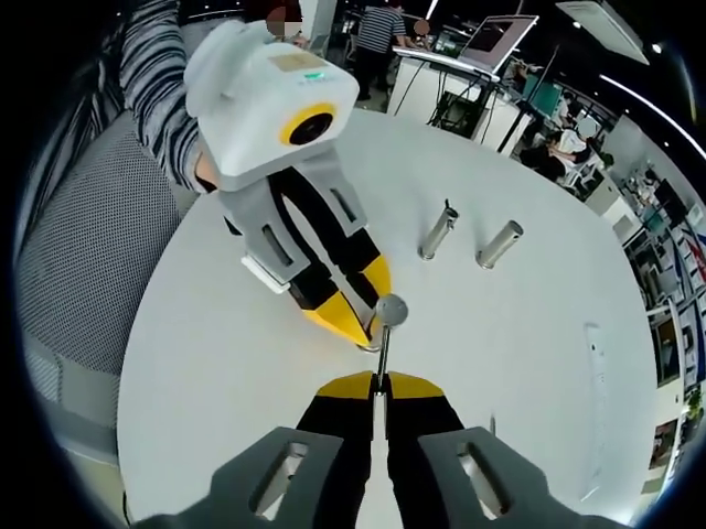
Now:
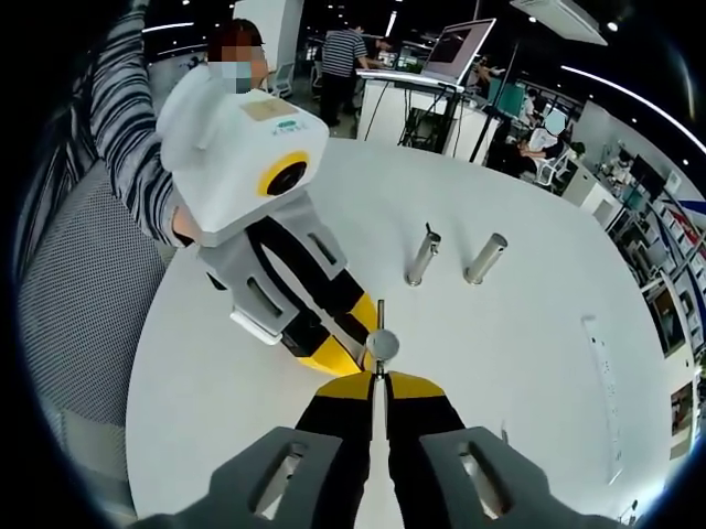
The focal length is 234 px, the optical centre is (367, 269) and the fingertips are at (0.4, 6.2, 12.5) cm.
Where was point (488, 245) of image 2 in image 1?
[503, 231]
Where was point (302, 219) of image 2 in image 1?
[326, 174]
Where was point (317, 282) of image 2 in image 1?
[333, 237]
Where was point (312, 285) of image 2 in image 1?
[328, 240]
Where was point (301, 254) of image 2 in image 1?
[321, 207]
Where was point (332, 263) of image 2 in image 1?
[351, 221]
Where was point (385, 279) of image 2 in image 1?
[399, 250]
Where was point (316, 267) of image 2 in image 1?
[334, 222]
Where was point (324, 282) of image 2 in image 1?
[341, 238]
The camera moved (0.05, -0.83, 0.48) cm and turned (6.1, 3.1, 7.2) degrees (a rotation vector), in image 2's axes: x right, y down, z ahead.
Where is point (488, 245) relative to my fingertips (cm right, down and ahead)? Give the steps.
Same point in image 1: (503, 231)
Lens distortion: too large to triangulate
Depth by eye ≈ 21.6 cm
Right of the camera ≈ 12.3 cm
Down from the camera ≈ -2.4 cm
From the fingertips = (right, down, depth) - fingertips = (12.3, -2.4, 21.6) - (0.4, 6.2, 12.5) = (11.9, -8.6, 9.1) cm
Between the fingers? no
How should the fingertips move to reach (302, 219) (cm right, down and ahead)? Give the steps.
Same point in image 1: (326, 174)
Lens distortion: small
Without the rotation = (326, 174) rotated by (-6.1, -3.1, -7.2) degrees = (305, 207)
Parallax in y = 207 - 219 = -12 px
Pixels from centre = 207 - 269 = -62 px
Depth = (focal length * move down - pixels from centre * move ahead) / parallax = (234 * (-0.83) - (-62) * 0.48) / (-12) = (-194.22 - (-29.76)) / (-12) = -164.46 / (-12) = 13.7 cm
Right of the camera ≈ -4.0 cm
Down from the camera ≈ -3.0 cm
From the fingertips = (right, down, depth) - fingertips = (-4.0, -3.0, 13.7) - (0.4, 6.2, 12.5) = (-4.4, -9.2, 1.2) cm
Between the fingers? no
